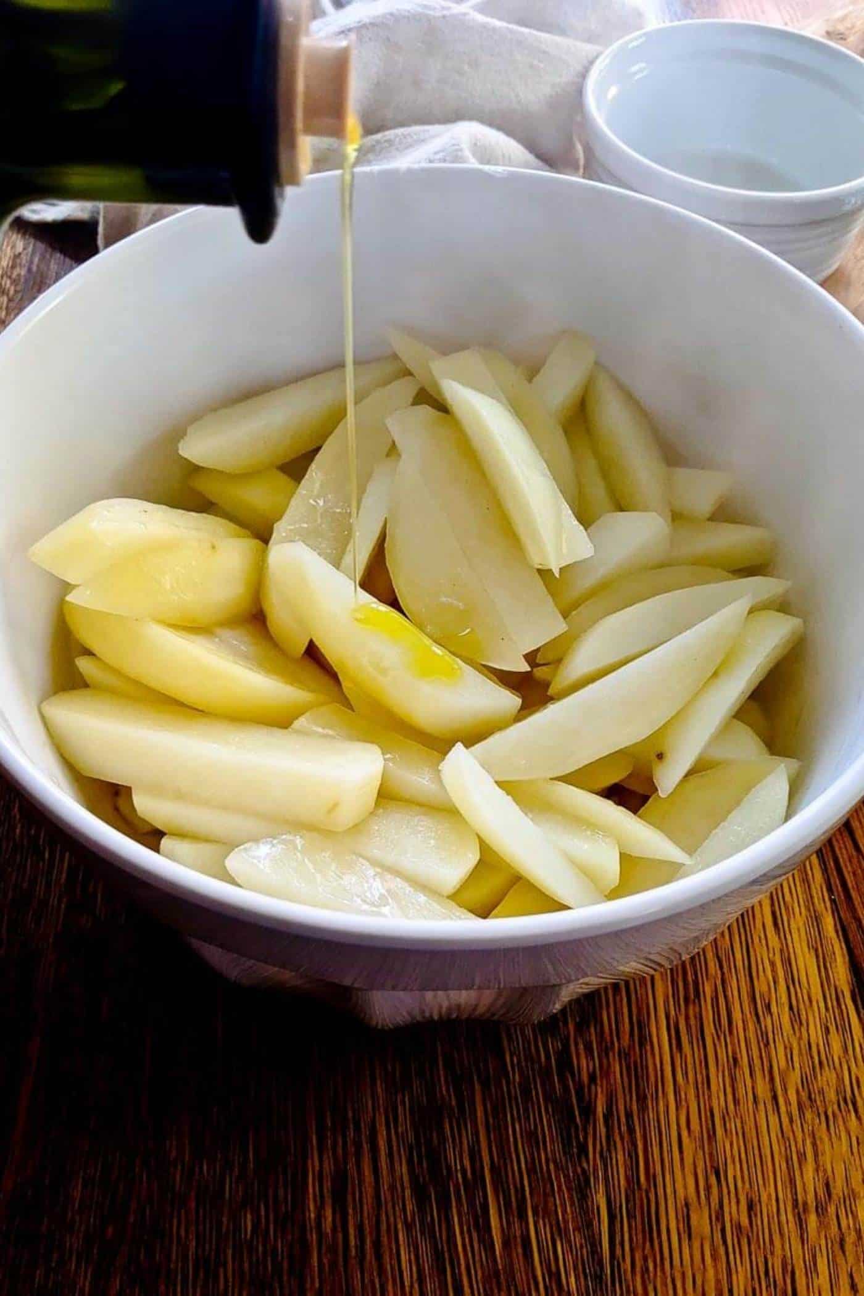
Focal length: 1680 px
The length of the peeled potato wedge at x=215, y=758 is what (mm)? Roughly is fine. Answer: 91 millimeters
